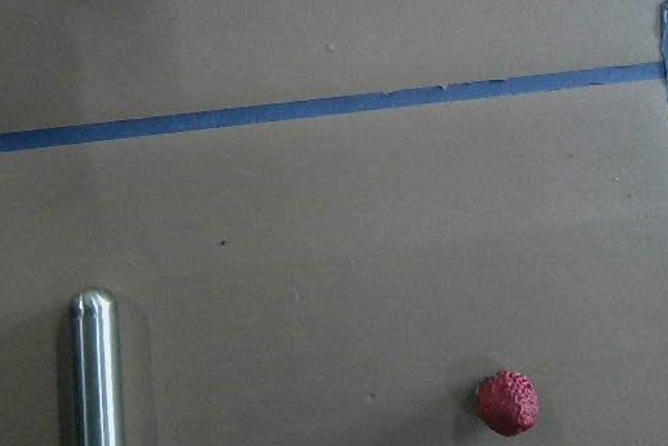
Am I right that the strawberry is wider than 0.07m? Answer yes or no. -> no
